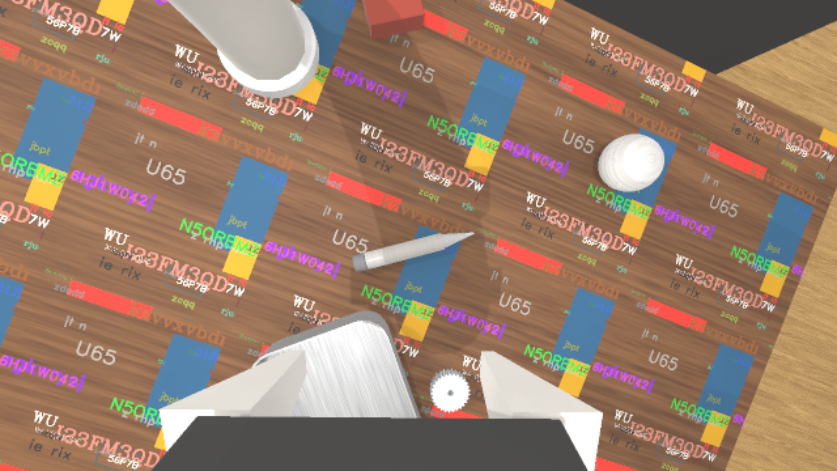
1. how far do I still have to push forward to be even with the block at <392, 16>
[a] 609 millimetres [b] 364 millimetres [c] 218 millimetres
c
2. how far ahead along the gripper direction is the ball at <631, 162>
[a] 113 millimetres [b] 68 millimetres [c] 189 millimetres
c
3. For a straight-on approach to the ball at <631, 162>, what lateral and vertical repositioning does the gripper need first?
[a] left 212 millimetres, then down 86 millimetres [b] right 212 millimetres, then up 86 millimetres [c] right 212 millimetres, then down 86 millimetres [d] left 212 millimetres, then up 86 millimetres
b
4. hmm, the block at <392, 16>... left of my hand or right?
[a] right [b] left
b
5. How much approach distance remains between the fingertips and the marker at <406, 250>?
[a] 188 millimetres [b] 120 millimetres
a
